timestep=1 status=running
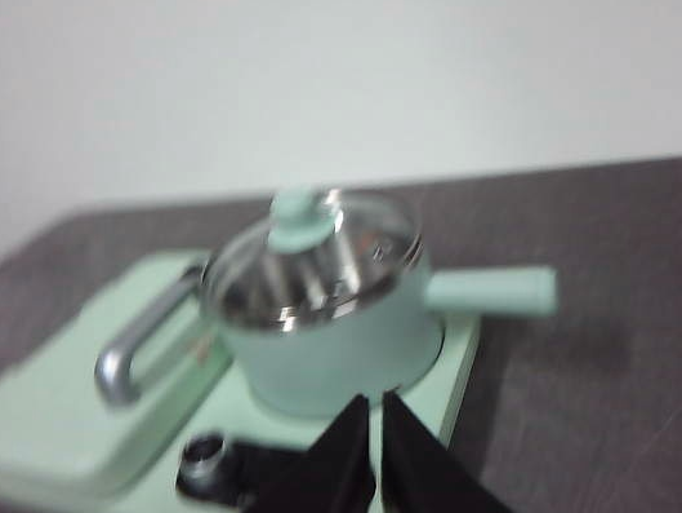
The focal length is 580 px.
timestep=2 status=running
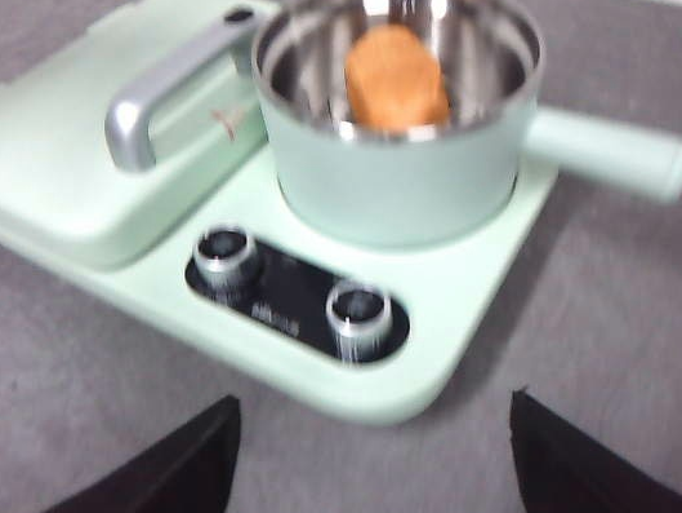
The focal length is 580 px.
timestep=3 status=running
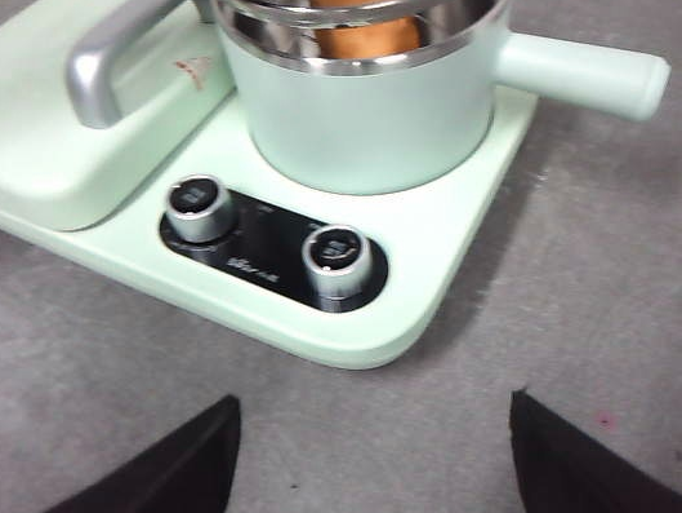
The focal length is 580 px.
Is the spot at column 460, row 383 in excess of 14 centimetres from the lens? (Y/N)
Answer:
Y
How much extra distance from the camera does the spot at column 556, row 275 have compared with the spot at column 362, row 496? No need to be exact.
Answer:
Approximately 7 centimetres
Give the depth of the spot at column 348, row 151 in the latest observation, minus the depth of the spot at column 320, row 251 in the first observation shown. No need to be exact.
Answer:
-7 centimetres
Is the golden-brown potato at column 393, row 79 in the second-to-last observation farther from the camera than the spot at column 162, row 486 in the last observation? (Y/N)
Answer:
Y
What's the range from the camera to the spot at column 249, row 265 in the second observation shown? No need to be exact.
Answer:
Approximately 32 centimetres
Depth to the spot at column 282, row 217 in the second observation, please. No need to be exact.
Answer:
Approximately 36 centimetres
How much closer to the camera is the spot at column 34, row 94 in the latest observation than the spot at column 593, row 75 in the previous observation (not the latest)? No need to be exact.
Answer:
16 centimetres
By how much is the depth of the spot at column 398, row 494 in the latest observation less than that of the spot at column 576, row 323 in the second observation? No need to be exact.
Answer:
7 centimetres
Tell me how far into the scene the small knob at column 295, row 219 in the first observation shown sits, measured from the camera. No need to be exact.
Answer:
Approximately 38 centimetres
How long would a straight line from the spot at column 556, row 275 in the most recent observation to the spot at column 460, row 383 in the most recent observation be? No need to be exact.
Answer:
Approximately 9 centimetres
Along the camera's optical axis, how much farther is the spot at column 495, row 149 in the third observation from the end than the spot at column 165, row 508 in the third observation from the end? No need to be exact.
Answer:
Approximately 40 centimetres
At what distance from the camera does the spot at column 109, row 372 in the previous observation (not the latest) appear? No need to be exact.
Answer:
Approximately 36 centimetres
